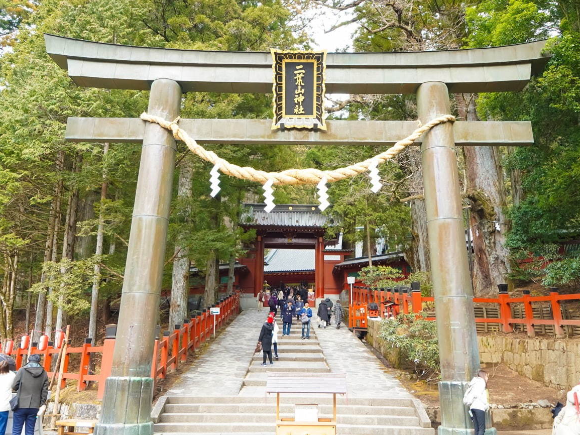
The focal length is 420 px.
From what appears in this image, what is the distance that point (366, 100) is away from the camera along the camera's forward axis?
13.4m

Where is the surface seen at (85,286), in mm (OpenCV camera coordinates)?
(-4993, 1683, 10320)

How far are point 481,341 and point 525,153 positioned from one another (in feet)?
14.6

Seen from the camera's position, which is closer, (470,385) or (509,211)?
(470,385)

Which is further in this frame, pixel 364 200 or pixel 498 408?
pixel 364 200

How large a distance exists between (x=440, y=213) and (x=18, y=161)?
36.4 ft

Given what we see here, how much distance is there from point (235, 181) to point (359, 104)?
5.01 metres

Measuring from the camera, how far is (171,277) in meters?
15.8

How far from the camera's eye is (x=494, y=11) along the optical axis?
8678mm

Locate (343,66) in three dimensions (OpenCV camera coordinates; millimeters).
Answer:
(806, -2290, 6378)

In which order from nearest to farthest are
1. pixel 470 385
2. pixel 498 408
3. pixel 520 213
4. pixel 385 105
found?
pixel 470 385 → pixel 498 408 → pixel 520 213 → pixel 385 105

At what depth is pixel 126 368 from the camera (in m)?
5.41

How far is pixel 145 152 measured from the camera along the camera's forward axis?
6.15 m

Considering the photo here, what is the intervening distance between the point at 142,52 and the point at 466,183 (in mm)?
9628

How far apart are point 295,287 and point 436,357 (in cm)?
2527

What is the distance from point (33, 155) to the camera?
10194 millimetres

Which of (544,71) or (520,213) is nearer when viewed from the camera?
(544,71)

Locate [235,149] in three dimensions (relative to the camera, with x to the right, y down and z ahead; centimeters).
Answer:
(-164, -206, 1280)

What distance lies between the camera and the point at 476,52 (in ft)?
20.9

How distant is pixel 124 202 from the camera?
12.6m

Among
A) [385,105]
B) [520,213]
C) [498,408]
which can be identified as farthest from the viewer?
[385,105]

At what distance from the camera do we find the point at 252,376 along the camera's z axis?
8.96 metres

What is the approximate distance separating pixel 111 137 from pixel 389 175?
890 cm
